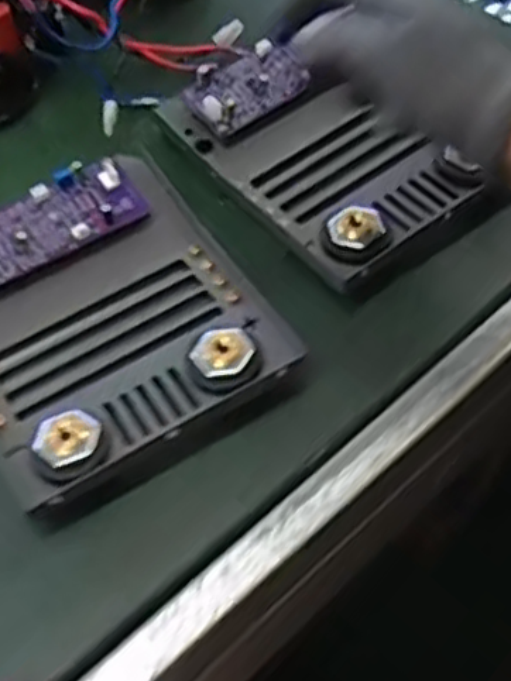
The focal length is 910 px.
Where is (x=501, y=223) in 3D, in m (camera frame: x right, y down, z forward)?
(0.141, -0.067, 0.520)

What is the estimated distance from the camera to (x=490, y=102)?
0.386m

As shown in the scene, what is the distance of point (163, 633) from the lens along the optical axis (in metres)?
0.403

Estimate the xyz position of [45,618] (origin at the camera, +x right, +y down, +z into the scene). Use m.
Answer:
(-0.094, 0.125, 0.415)

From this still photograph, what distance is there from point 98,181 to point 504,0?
415 millimetres

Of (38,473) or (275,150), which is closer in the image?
(38,473)

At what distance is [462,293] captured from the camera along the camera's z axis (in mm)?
527

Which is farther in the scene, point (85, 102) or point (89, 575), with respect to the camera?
point (85, 102)

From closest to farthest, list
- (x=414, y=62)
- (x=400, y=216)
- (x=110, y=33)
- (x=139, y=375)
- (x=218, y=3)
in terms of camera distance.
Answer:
(x=414, y=62), (x=139, y=375), (x=400, y=216), (x=110, y=33), (x=218, y=3)

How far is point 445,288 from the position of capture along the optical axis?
1.735 ft

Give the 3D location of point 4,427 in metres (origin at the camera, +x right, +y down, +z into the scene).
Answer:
(-0.123, 0.043, 0.445)

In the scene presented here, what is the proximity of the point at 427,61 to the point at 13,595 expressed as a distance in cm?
30.3

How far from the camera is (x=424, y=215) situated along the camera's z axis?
19.74 inches

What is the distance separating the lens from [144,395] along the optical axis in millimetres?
449

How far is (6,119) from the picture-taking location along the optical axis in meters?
0.593

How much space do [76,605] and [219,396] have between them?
4.54 inches

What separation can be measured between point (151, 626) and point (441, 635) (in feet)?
2.541

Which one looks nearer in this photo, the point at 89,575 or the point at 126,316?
the point at 89,575

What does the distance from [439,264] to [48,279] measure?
0.225 m

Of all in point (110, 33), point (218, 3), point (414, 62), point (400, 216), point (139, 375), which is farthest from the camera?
point (218, 3)

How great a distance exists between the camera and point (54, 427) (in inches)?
16.74

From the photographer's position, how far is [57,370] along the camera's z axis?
18.47 inches
